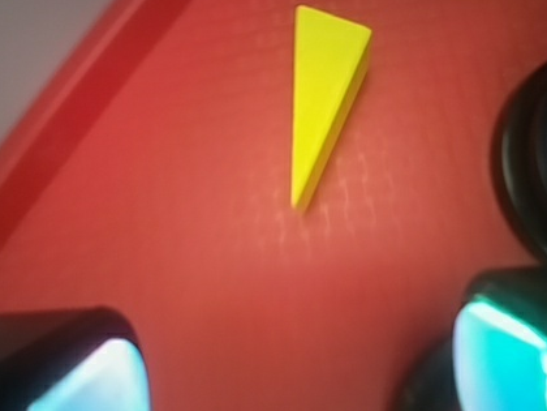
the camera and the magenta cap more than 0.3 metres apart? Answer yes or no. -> Not visible
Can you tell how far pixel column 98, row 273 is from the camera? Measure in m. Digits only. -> 0.171
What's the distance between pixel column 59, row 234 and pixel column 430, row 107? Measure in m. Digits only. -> 0.154
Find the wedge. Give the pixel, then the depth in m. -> column 323, row 98, 0.134 metres
